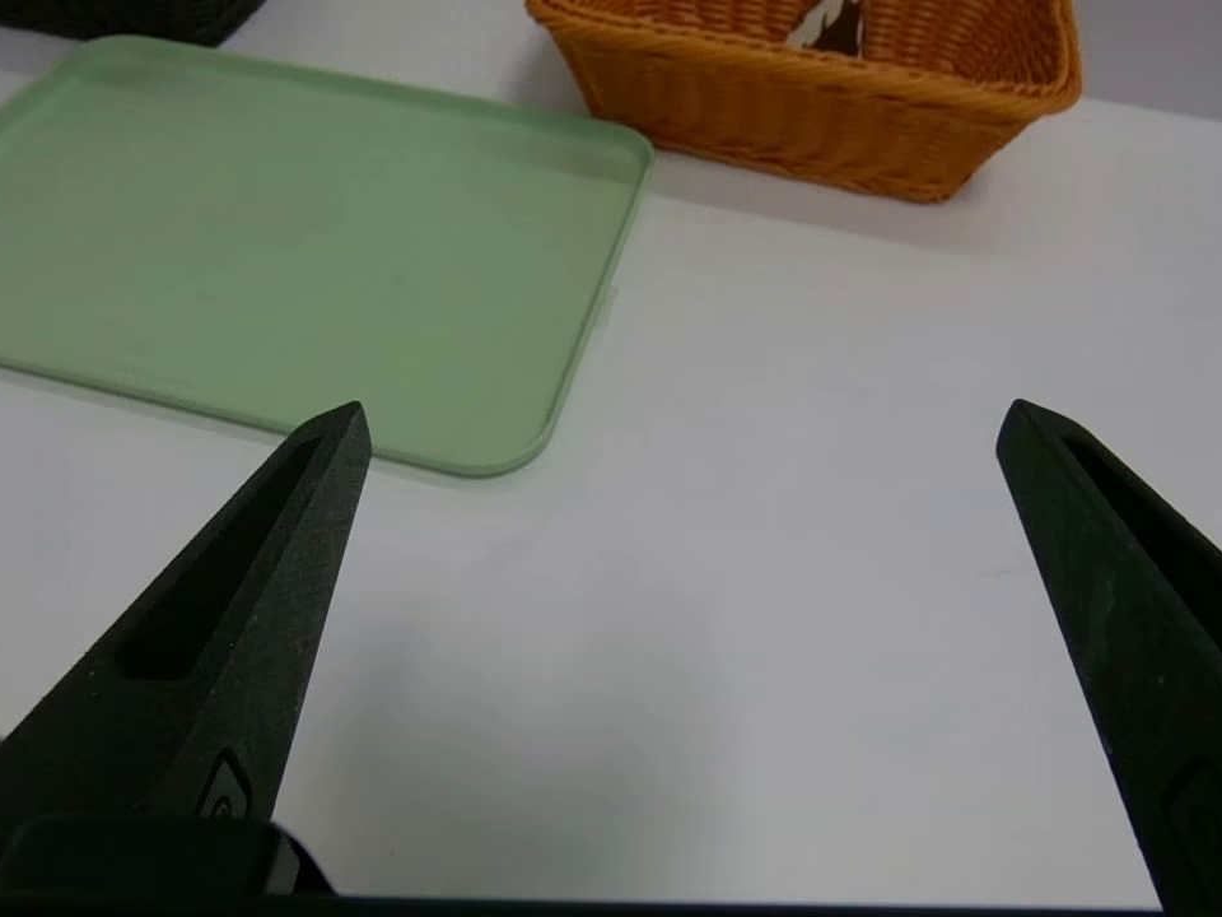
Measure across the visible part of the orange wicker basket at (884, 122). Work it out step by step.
Physical size ≈ 25.9 cm
Edge pixels: (586, 100), (1076, 100)
Size in the image = 1076 − 586 = 490 px
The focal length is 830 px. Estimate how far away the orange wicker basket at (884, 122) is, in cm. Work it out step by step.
Distance from the camera = focal length × physical size / size in the image = 830 × 25.9 / 490 = 43.9 cm
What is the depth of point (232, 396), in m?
0.371
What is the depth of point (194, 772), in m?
0.068
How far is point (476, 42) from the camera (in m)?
0.570
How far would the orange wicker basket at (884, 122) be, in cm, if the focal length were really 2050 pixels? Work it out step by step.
Distance from the camera = focal length × physical size / size in the image = 2050 × 25.9 / 490 = 108.4 cm
